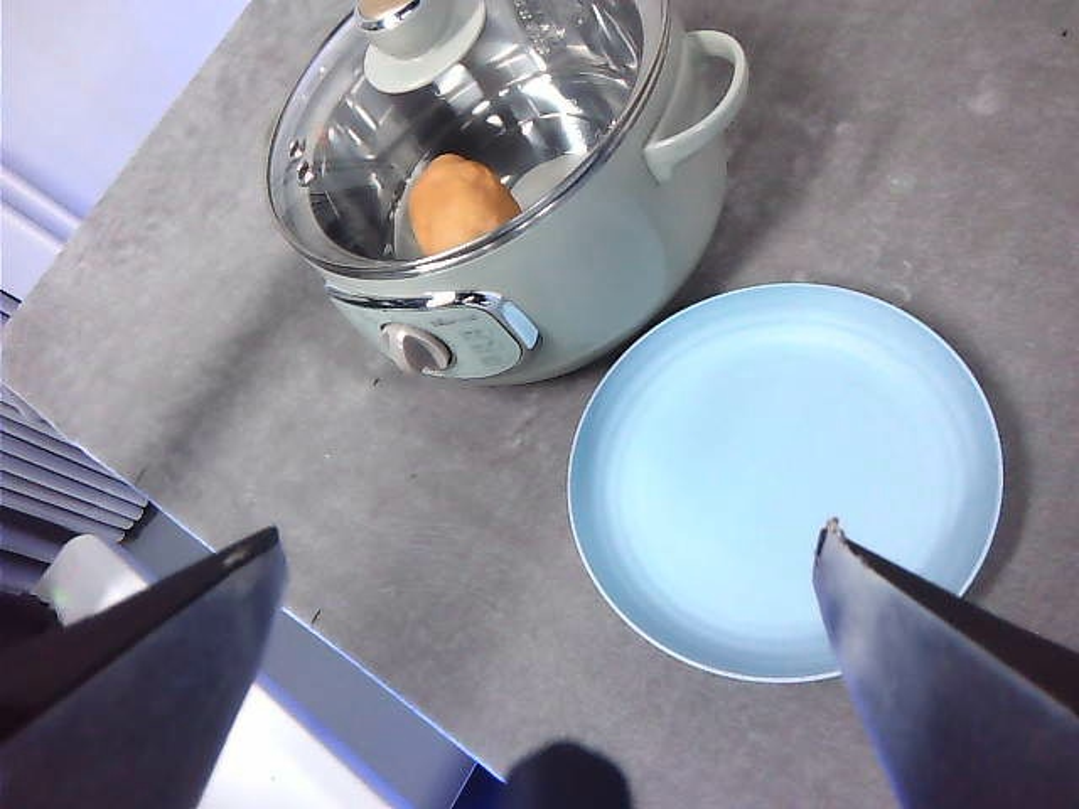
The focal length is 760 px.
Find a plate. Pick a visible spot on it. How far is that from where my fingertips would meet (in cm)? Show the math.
Where the fingertips would meet: at (552, 548), depth ≈ 13.4 cm
Plate: at (786, 471), depth ≈ 38.3 cm
Forward = object depth − fingertip depth = 38.3 − 13.4 = 24.9 cm
Right of the fingertips ≈ 11.8 cm
Down from the fingertips ≈ 0.9 cm
Straight-line distance = √(forward² + right² + down²) = √(24.9² + 11.8² + 0.9²) = 27.6 cm
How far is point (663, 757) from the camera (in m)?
0.35
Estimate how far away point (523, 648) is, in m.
0.40
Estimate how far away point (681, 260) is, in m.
0.42
